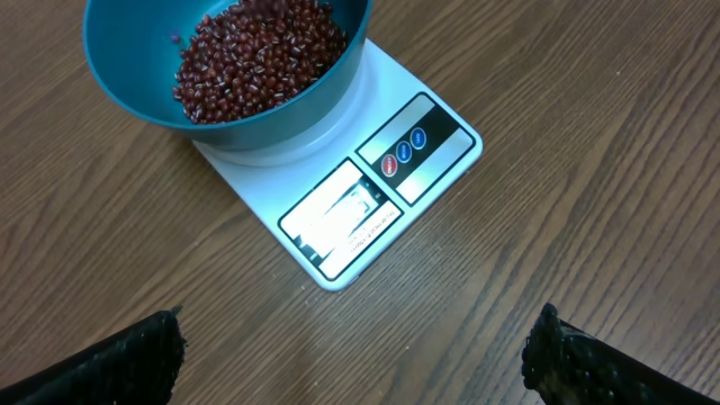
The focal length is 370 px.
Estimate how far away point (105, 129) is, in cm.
30.6
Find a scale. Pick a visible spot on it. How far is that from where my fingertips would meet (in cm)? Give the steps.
Where the fingertips would meet: at (357, 333), depth ≈ 9.5 cm
Scale: at (341, 185), depth ≈ 25.1 cm
Forward = object depth − fingertip depth = 25.1 − 9.5 = 15.6 cm
Right of the fingertips ≈ -1.3 cm
Down from the fingertips ≈ -4.7 cm
Straight-line distance = √(forward² + right² + down²) = √(15.6² + (-1.3)² + (-4.7)²) = 16.3 cm
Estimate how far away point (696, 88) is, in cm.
26.9
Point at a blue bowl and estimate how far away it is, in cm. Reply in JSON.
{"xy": [128, 26], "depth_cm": 22.7}
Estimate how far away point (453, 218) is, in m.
0.257
